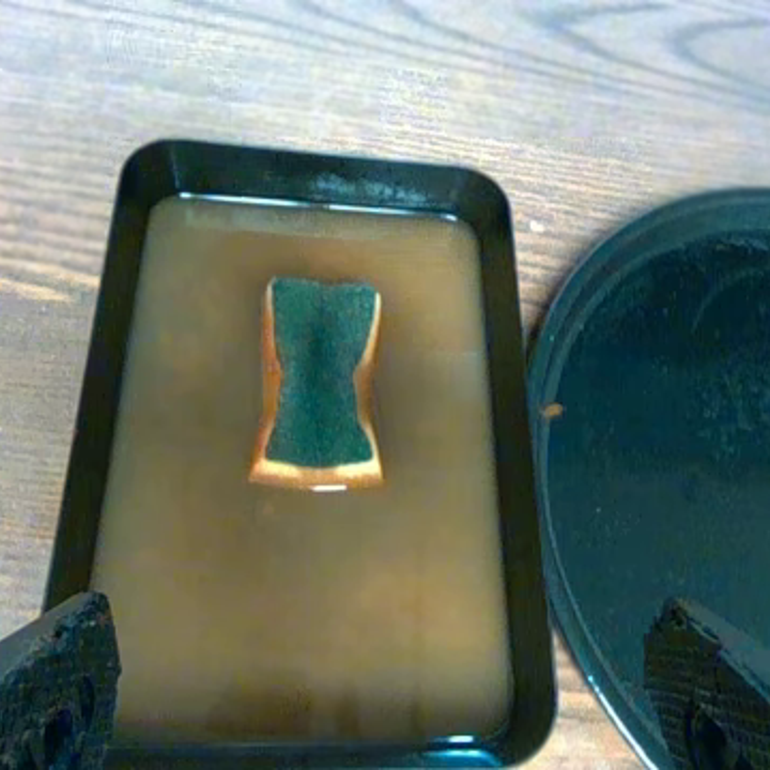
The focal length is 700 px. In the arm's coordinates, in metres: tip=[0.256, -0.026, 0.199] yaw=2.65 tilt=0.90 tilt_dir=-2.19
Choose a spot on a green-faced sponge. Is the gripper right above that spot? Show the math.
Green-faced sponge: at (317, 379)
Spot straight below the gripper: (298, 682)
Gap right in the picture ≈ -0.001 m
Gap up in the picture ≈ 0.120 m
Picture right, in the arm's axes = (cos(yaw), sin(yaw)) = (cos(2.65), sin(2.65)) = (-0.882, 0.472)
Picture up, in the arm's axes = (-sin(yaw), cos(yaw)) = (-0.472, -0.882)
Move = gap right × picture right + gap up × picture up = -0.001 × (-0.882, 0.472) + 0.120 × (-0.472, -0.882) = (-0.056, -0.106) m
Goal = tip + move = (0.256, -0.026) + (-0.056, -0.106) = (0.200, -0.132) m
Length of the move = √((-0.056)² + (-0.106)²) = 0.120 m
Lined up (within 0.02 m)? 0.120 ≥ 0.02, so no
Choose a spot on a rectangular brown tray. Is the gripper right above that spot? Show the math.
Rectangular brown tray: at (315, 621)
Spot straight below the gripper: (298, 682)
Gap right in the picture ≈ 0.006 m
Gap up in the picture ≈ 0.023 m
Picture right, in the arm's axes = (cos(yaw), sin(yaw)) = (cos(2.65), sin(2.65)) = (-0.882, 0.472)
Picture up, in the arm's axes = (-sin(yaw), cos(yaw)) = (-0.472, -0.882)
Move = gap right × picture right + gap up × picture up = 0.006 × (-0.882, 0.472) + 0.023 × (-0.472, -0.882) = (-0.016, -0.017) m
Goal = tip + move = (0.256, -0.026) + (-0.016, -0.017) = (0.240, -0.043) m
Length of the move = √((-0.016)² + (-0.017)²) = 0.023 m
Lined up (within 0.02 m)? 0.023 ≥ 0.02, so no
